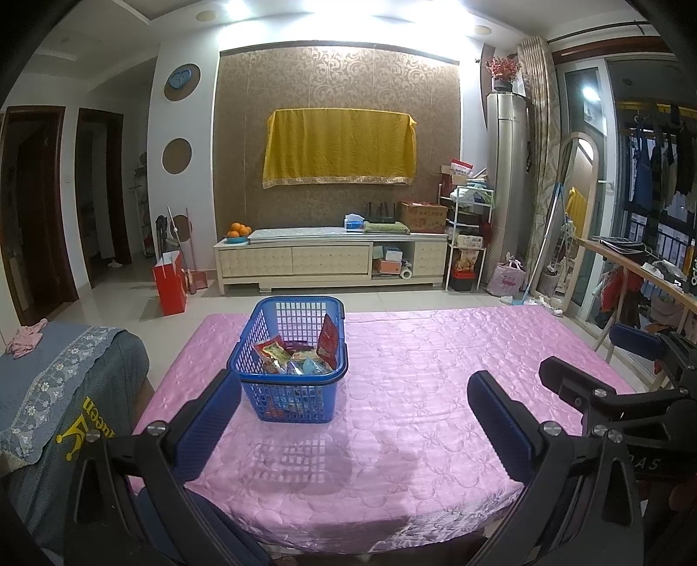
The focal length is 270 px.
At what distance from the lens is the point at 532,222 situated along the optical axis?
1.848 metres

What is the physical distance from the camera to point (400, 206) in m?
2.041

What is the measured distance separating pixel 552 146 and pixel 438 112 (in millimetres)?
1005

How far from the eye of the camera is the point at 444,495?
0.922 ft

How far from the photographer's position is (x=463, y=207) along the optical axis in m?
1.804

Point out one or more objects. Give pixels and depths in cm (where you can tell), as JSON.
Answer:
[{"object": "cream TV cabinet", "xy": [331, 261], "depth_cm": 186.9}, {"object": "pink tablecloth", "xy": [414, 392], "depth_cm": 48.5}, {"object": "blue plastic basket", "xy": [291, 355]}, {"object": "red bag", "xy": [170, 283], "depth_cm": 146.9}, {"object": "grey covered seat", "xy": [65, 392]}]

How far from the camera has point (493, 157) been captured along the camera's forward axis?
1.747 meters

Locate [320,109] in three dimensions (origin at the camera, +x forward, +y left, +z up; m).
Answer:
(1.668, 0.240, 1.384)

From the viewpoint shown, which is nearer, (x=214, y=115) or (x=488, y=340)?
(x=488, y=340)

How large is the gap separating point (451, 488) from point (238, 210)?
7.323ft

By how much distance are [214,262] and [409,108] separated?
211.2 centimetres

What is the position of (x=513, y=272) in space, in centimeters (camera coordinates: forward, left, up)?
(183.5, -126.9, 15.6)

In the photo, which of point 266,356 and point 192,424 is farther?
point 266,356

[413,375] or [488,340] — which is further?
[488,340]

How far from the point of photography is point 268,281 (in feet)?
6.136

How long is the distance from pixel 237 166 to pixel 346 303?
1398 millimetres

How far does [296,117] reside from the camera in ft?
5.460

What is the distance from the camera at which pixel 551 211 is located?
66.42 inches
